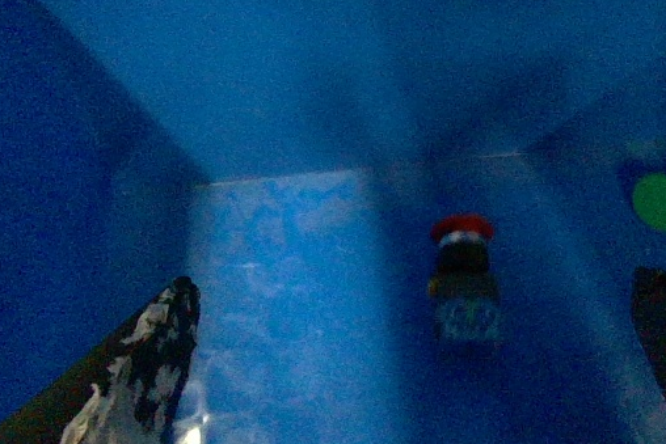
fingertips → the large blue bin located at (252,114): 24 cm
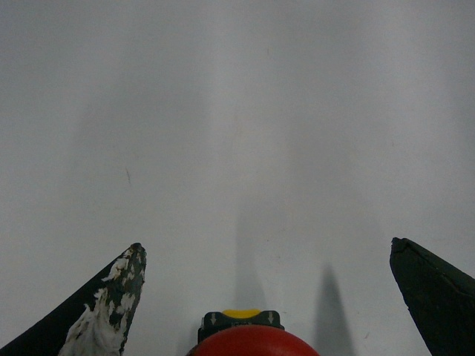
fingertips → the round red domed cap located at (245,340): 3 cm
